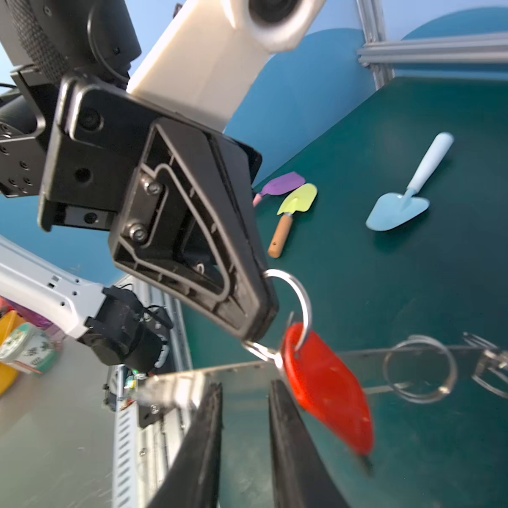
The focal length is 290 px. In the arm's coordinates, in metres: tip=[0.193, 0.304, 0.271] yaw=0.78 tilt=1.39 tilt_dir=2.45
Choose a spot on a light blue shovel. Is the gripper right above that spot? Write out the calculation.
Light blue shovel: at (401, 206)
Going straight down, the gripper lands: below the image
Offset right in the image ≈ 0.150 m
Offset up in the image ≈ 0.317 m
Image right, in the arm's axes = (cos(yaw), sin(yaw)) = (cos(0.78), sin(0.78)) = (0.711, 0.703)
Image up, in the arm's axes = (-sin(yaw), cos(yaw)) = (-0.703, 0.711)
Move = offset right × image right + offset up × image up = 0.150 × (0.711, 0.703) + 0.317 × (-0.703, 0.711) = (-0.116, 0.331) m
Goal = tip + move = (0.193, 0.304) + (-0.116, 0.331) = (0.077, 0.635) m
Length of the move = √((-0.116)² + 0.331²) = 0.351 m
Lined up (within 0.02 m)? 0.351 ≥ 0.02, so no
